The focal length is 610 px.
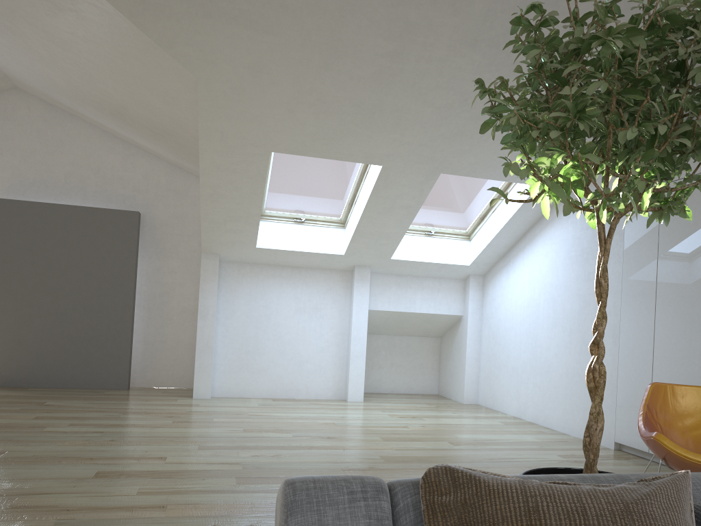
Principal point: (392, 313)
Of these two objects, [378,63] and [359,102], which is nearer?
[378,63]

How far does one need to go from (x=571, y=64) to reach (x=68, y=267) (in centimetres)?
734

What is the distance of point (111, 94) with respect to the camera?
6.03 metres

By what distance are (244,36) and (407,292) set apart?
4.29 meters

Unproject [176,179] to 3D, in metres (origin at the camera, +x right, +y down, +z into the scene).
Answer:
(-2.86, -1.77, 8.06)

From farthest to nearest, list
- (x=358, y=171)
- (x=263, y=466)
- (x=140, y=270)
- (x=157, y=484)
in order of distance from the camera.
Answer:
(x=140, y=270) → (x=358, y=171) → (x=263, y=466) → (x=157, y=484)

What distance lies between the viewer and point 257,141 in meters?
5.32

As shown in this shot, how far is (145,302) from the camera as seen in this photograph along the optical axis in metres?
7.94

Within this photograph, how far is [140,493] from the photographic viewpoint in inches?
130

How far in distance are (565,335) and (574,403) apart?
27.2 inches

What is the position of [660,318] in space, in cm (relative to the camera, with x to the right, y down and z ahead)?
(214, 4, 486)

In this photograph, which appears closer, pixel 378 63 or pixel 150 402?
pixel 378 63

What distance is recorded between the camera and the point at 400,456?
4589 millimetres

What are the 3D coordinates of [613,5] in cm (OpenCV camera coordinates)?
(62, -87, 172)

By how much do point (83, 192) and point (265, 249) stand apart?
2.64m

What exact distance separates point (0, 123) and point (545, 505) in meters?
8.65

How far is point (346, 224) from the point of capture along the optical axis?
7315 mm

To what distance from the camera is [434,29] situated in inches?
169

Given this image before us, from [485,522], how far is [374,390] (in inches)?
305

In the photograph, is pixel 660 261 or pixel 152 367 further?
pixel 152 367

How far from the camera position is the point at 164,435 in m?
4.88

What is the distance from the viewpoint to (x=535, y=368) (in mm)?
6707

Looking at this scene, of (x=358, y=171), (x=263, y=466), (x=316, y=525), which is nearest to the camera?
(x=316, y=525)
